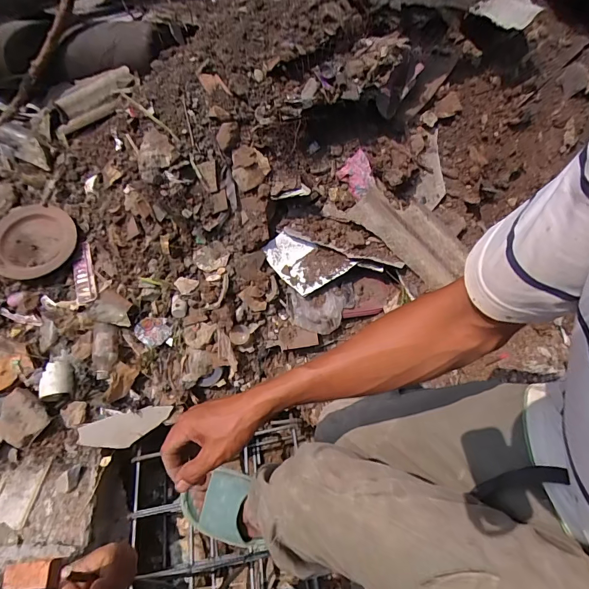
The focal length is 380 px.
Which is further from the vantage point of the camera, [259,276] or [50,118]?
[50,118]

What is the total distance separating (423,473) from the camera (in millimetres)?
525

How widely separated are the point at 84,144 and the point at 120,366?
0.59 m

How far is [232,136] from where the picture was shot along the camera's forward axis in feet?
2.50

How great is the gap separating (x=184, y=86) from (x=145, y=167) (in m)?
0.18

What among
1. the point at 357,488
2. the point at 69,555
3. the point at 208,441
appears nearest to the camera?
the point at 357,488

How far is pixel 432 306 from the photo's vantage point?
40.6cm

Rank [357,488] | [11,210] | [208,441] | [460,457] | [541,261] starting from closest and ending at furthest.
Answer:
[541,261] → [357,488] → [208,441] → [460,457] → [11,210]

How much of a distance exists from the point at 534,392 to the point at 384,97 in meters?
0.64

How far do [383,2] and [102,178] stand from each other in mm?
725

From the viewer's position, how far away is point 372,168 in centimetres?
81.2

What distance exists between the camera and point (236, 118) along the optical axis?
2.522 ft

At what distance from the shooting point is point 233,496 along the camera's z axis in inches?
29.08

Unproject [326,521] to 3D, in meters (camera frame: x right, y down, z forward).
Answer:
(0.029, 0.204, 0.343)

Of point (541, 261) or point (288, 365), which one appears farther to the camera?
point (288, 365)

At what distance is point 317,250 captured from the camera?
2.722 ft

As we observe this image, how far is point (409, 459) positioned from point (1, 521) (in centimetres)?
81.3

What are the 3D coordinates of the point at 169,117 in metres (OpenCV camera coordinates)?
(-0.263, -0.373, 0.800)

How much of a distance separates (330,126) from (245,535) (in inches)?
32.33

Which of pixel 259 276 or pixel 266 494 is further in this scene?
pixel 259 276

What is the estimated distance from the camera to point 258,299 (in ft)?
2.76

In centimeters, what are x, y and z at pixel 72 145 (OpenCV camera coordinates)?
(-58.4, -39.2, 100.1)

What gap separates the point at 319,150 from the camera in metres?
0.83
